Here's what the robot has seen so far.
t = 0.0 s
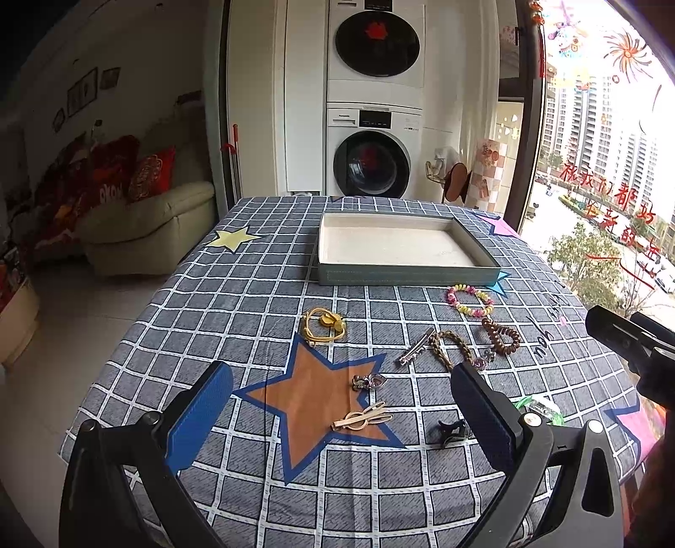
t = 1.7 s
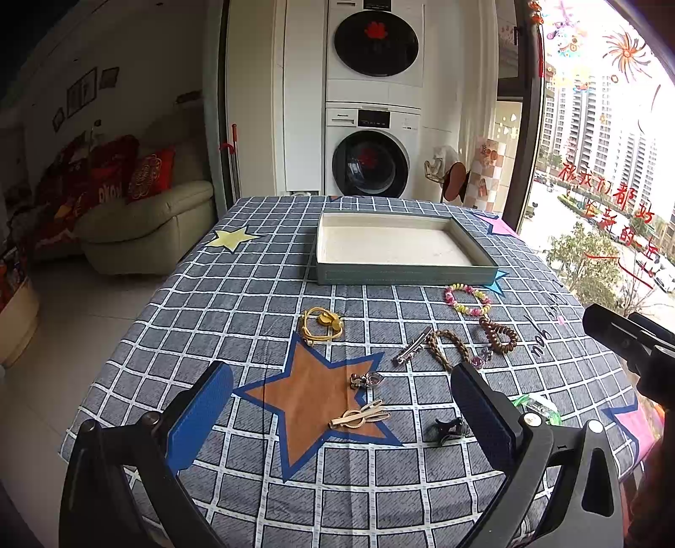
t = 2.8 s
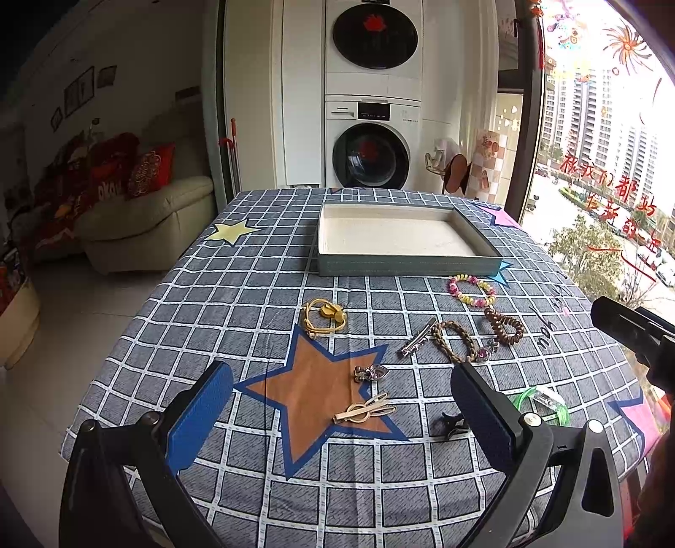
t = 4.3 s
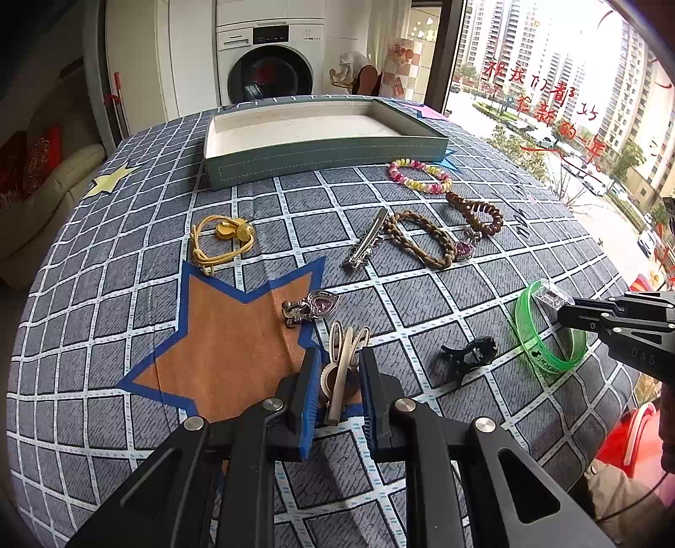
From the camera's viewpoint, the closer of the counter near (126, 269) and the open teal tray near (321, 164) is the counter.
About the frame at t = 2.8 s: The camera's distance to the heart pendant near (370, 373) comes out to 23.6 cm.
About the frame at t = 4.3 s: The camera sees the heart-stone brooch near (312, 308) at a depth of 14.8 cm.
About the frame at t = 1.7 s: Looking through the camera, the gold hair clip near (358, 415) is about 21.4 cm away.
